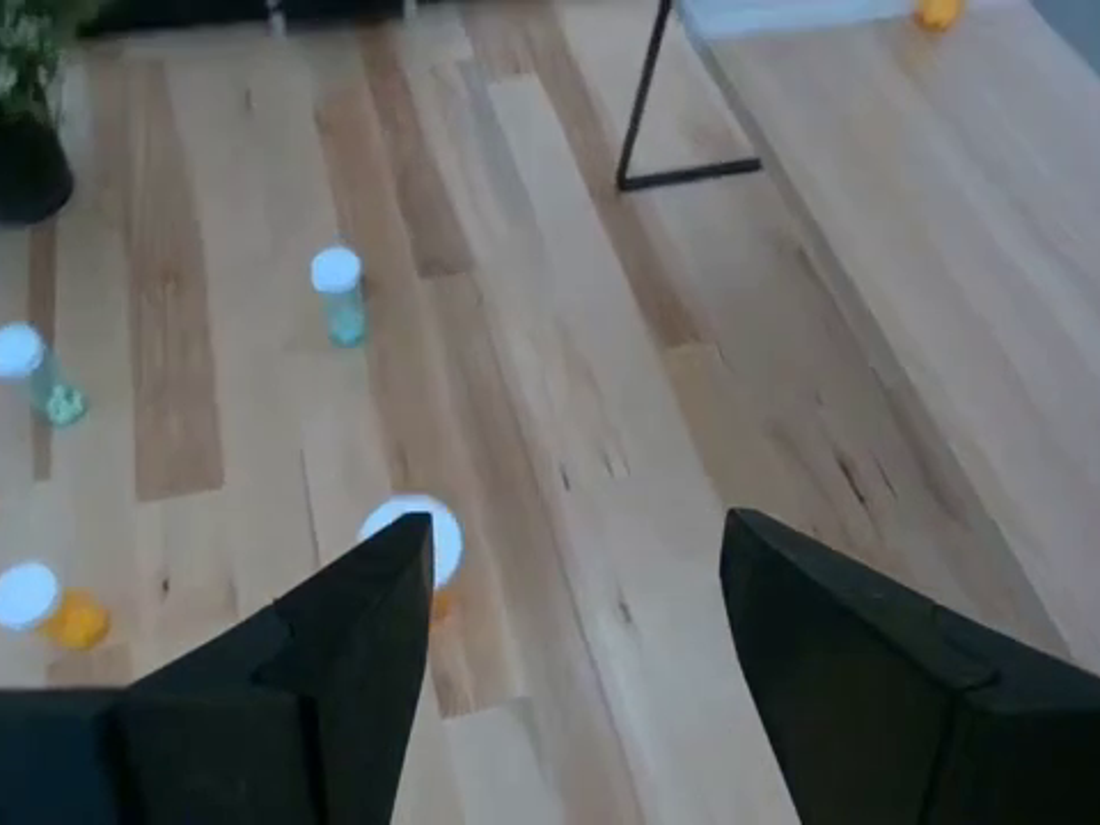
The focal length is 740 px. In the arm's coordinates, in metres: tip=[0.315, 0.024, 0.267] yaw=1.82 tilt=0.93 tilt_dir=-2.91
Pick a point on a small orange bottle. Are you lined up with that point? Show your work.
Small orange bottle: at (30, 606)
Where the gripper would land, going straight down: (526, 780)
Error right in the image ≈ -0.208 m
Error up in the image ≈ 0.056 m
Image right, in the arm's axes = (cos(yaw), sin(yaw)) = (cos(1.82), sin(1.82)) = (-0.247, 0.969)
Image up, in the arm's axes = (-sin(yaw), cos(yaw)) = (-0.969, -0.247)
Move = error right × image right + error up × image up = -0.208 × (-0.247, 0.969) + 0.056 × (-0.969, -0.247) = (-0.003, -0.215) m
New position = tip + move = (0.315, 0.024) + (-0.003, -0.215) = (0.312, -0.191) m
Distance to move = √((-0.003)² + (-0.215)²) = 0.215 m
Lined up (within 0.02 m)? 0.215 ≥ 0.02, so no
